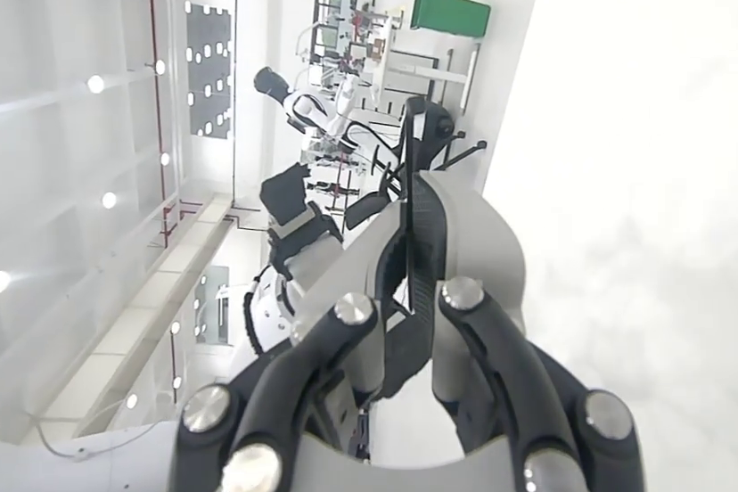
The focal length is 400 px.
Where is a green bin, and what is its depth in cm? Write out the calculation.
Position in the image: (433, 11)
Edges: (412, 6), (488, 19)
Apparent size = √((488 - 412)² + (19 - 6)²) = 77 px
Real size ≈ 48.4 cm
Distance = focal length · real size / apparent size = 400 · 48.4 / 77 = 251.4 cm
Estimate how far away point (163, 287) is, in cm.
570.0
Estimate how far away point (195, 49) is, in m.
6.24
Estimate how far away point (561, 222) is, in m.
0.35
